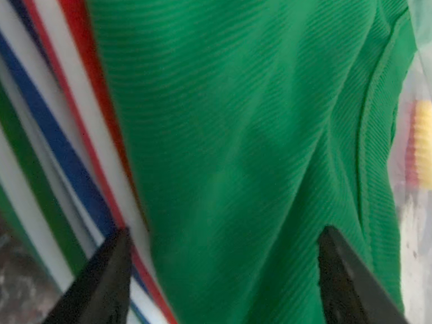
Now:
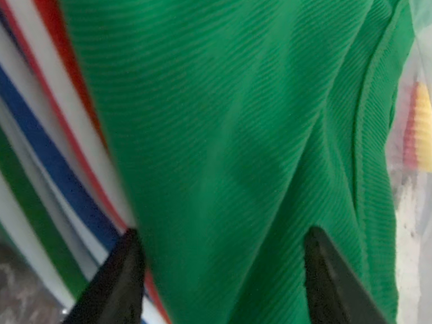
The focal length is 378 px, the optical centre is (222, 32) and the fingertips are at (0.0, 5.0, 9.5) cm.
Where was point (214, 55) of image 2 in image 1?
[228, 75]
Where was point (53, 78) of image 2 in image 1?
[81, 96]
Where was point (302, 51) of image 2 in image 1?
[307, 70]
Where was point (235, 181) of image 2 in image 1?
[244, 190]
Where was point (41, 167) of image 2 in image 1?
[65, 180]
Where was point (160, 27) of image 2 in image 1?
[182, 49]
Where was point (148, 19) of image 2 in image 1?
[172, 42]
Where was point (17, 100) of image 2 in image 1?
[47, 116]
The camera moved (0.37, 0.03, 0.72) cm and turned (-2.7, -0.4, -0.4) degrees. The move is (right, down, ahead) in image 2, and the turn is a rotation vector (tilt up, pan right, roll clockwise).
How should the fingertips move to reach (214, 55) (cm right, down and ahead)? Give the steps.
Same point in image 1: (228, 75)
Lens distortion: small
Corrected for the turn = (228, 75) rotated by (2.7, 0.4, 0.4) degrees = (230, 57)
Shift in x = 230 - 214 = 16 px
Pixels from centre = 230 - 222 = 8 px
Depth = (focal length · move right - pixels from centre · move ahead) / shift = (378 · 0.37 - 8 · 0.72) / 16 = (139.86 - 5.76) / 16 = 134.1 / 16 = 8.4 cm
Right of the camera = (x - centre x) · depth / focal length = (214 - 222) · 8.4 / 378 = -0.2 cm
Down from the camera = (y - centre y) · depth / focal length = (55 - 32) · 8.4 / 378 = 0.5 cm
From the fingertips = (right, down, depth) - fingertips = (-0.2, 0.5, 8.4) - (0.0, 5.0, 9.5) = (-0.2, -4.5, -1.1) cm
Between the fingers? no
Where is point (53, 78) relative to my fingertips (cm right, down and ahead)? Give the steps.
Same point in image 1: (81, 96)
Lens distortion: small
Corrected for the turn = (81, 96) rotated by (2.7, 0.4, 0.4) degrees = (85, 77)
Shift in x = 85 - 53 = 32 px
Pixels from centre = 85 - 222 = -137 px
Depth = (focal length · move right - pixels from centre · move ahead) / shift = (378 · 0.37 - (-137) · 0.72) / 32 = (139.86 - (-98.64)) / 32 = 238.5 / 32 = 7.5 cm
Right of the camera = (x - centre x) · depth / focal length = (53 - 222) · 7.5 / 378 = -3.4 cm
Down from the camera = (y - centre y) · depth / focal length = (78 - 32) · 7.5 / 378 = 0.9 cm
From the fingertips = (right, down, depth) - fingertips = (-3.4, 0.9, 7.5) - (0.0, 5.0, 9.5) = (-3.4, -4.1, -2.0) cm
Between the fingers? no
